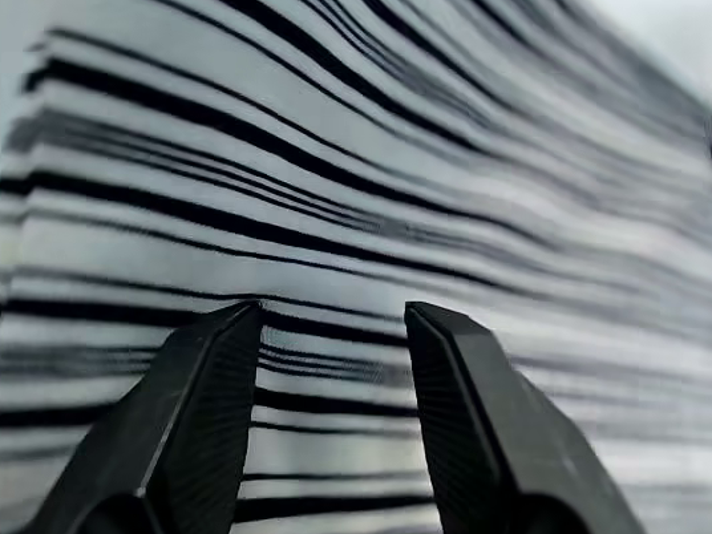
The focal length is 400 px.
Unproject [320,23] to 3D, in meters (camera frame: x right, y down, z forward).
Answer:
(-0.009, -0.063, 0.108)

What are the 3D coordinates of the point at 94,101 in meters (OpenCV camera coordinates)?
(-0.053, -0.034, 0.082)

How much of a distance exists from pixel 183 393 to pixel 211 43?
0.252ft

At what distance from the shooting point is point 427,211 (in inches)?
4.82

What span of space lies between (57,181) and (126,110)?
2.0cm

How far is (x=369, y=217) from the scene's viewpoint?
0.113 m

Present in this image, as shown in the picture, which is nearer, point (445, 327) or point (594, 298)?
point (445, 327)

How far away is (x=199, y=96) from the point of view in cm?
9.0

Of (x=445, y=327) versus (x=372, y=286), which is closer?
(x=445, y=327)

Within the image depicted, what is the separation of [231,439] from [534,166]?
5.20 inches

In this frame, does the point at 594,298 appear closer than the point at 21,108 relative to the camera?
No

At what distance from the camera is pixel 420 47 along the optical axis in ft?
0.411

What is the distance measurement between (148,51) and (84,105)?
0.017m

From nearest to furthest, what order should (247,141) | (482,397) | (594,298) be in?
(482,397)
(247,141)
(594,298)

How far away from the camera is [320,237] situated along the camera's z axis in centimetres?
10.5

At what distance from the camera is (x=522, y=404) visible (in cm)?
6.0

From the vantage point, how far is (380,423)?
0.349ft

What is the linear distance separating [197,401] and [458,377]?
4.1cm

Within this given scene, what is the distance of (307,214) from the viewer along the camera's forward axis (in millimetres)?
103

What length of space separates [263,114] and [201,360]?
6.2 centimetres

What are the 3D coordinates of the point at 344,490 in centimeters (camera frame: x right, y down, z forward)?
(-0.3, 5.6, 9.8)

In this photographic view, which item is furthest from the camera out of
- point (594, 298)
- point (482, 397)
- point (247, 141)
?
point (594, 298)

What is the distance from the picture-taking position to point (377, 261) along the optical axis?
11.3cm
